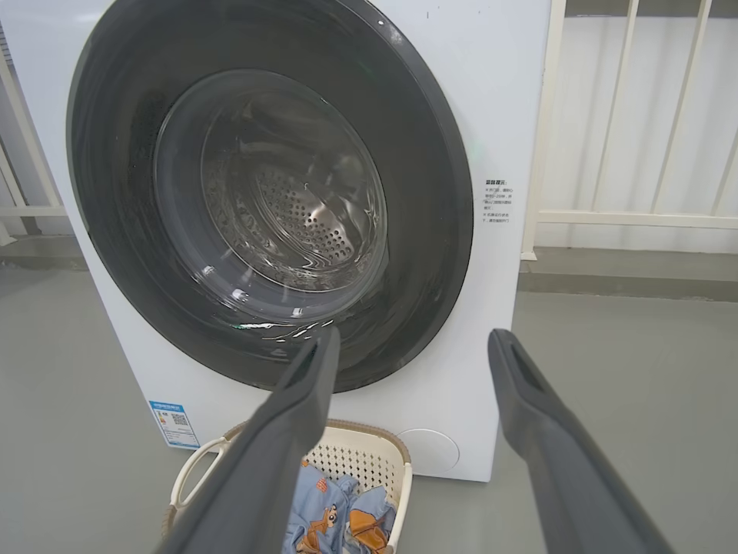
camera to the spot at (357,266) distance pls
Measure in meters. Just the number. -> 0.50
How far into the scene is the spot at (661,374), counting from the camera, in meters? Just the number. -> 0.79
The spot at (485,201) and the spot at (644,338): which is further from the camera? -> spot at (644,338)
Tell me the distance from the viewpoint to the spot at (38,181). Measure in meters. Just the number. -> 1.48
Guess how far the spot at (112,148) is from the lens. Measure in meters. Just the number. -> 0.44
